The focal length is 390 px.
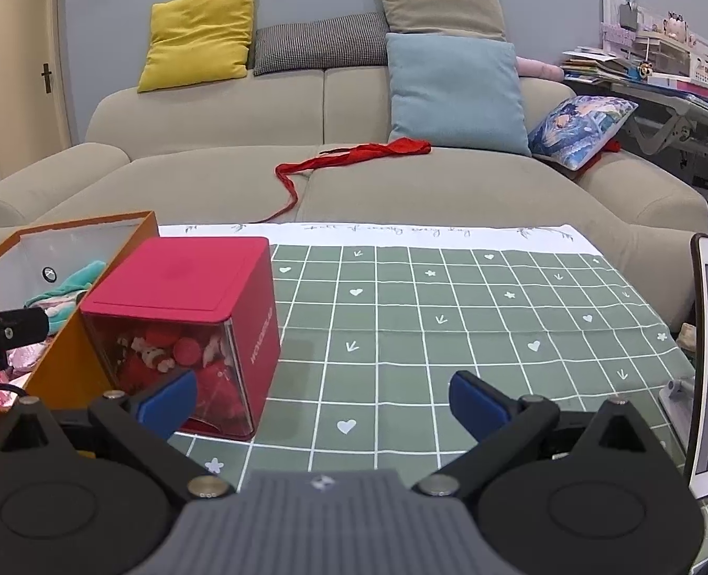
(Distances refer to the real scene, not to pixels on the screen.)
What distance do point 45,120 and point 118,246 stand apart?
299.5cm

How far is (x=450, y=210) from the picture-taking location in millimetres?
713

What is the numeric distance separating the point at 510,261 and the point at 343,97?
3.074ft

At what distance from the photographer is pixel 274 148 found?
3.687 ft

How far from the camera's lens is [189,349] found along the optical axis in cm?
24.4

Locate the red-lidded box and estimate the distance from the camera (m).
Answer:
(189,284), 0.256 m

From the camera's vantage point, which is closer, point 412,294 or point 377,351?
point 377,351

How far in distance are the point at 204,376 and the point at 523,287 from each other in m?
0.399

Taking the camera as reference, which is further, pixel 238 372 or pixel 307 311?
pixel 307 311

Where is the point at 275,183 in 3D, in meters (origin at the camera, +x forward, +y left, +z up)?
(0.836, 0.172, 0.230)

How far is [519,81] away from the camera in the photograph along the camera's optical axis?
43.42 inches

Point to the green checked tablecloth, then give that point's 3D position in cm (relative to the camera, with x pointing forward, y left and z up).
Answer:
(436,305), at (44.6, -9.5, -2.0)

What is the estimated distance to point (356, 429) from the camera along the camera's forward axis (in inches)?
11.71

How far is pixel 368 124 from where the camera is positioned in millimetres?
1217

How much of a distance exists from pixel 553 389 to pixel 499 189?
0.566 m

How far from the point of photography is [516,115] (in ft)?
3.555

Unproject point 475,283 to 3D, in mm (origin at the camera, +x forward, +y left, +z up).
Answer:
(486, -155, 5)

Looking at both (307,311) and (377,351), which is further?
(307,311)

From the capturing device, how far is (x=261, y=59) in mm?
1197
